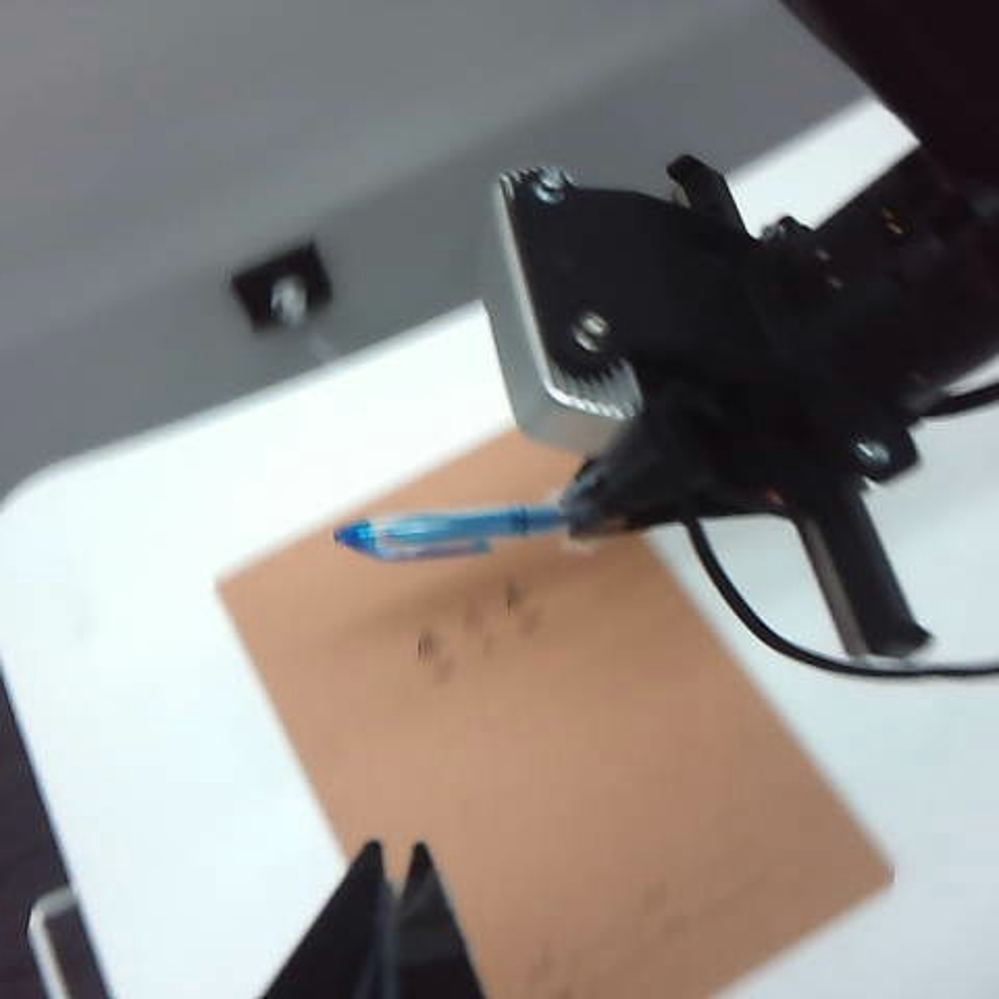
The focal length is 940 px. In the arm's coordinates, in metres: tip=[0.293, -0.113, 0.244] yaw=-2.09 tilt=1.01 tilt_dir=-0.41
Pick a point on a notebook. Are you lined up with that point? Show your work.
Notebook: at (571, 773)
Where the gripper would land if lowered vertically: (581, 981)
Offset right in the picture ≈ -0.001 m
Offset up in the picture ≈ 0.073 m
Picture right, in the arm's axes = (cos(yaw), sin(yaw)) = (cos(-2.09), sin(-2.09)) = (-0.496, -0.868)
Picture up, in the arm's axes = (-sin(yaw), cos(yaw)) = (0.868, -0.496)
Move = offset right × picture right + offset up × picture up = -0.001 × (-0.496, -0.868) + 0.073 × (0.868, -0.496) = (0.064, -0.035) m
Goal = tip + move = (0.293, -0.113) + (0.064, -0.035) = (0.357, -0.148) m
Distance to move = √(0.064² + (-0.035)²) = 0.073 m
Lined up (within 0.02 m)? 0.073 ≥ 0.02, so no
